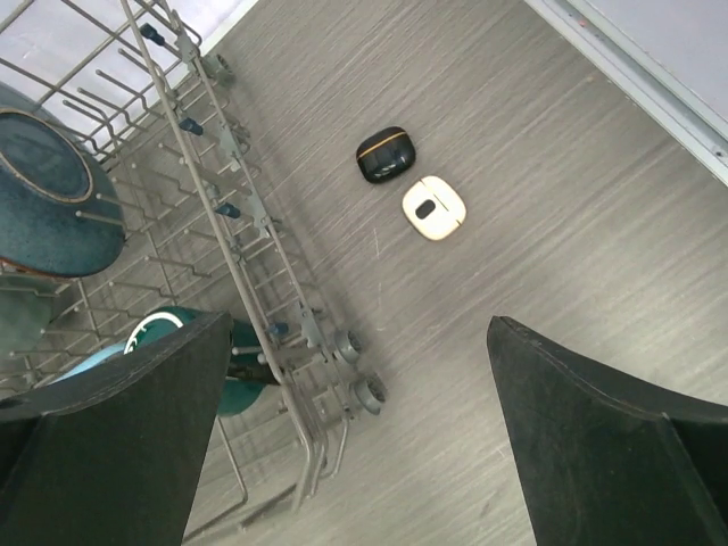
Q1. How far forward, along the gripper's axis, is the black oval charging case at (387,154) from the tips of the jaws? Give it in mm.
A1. 252

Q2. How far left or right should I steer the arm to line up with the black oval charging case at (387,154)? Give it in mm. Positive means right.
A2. 21

